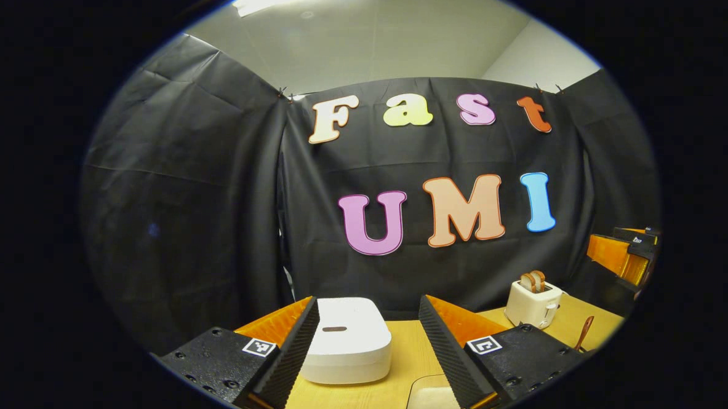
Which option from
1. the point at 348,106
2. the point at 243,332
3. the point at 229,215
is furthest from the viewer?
the point at 348,106

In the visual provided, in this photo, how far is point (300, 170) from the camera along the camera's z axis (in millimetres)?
911

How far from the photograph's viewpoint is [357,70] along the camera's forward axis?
3.142 feet

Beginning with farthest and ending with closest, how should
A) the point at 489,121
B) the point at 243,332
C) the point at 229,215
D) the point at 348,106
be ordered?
the point at 348,106 → the point at 489,121 → the point at 229,215 → the point at 243,332

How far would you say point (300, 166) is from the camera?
0.916 m

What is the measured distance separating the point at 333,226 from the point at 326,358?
2.133ft

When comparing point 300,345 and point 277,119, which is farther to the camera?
point 277,119

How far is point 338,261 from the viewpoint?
0.823 metres

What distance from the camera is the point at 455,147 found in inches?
27.98

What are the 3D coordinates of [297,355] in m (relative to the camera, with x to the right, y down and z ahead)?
(-0.039, 0.097, 0.076)

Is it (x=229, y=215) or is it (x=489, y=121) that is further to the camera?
(x=489, y=121)

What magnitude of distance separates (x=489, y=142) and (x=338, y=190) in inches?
27.78

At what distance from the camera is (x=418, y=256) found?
2.411 ft

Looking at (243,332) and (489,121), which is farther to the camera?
(489,121)

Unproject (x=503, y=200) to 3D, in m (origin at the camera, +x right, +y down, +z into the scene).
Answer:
(0.548, -0.026, 0.638)

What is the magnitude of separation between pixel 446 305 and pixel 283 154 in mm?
977

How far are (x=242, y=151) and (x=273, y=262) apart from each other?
0.531m

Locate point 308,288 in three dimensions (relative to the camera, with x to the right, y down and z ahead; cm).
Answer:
(-26.0, 43.9, 81.4)

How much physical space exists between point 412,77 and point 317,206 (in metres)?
0.989

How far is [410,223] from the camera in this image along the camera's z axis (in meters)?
0.749

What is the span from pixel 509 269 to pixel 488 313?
0.729 feet

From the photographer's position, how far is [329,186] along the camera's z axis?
2.887 ft

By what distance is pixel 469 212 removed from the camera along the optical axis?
67.0cm
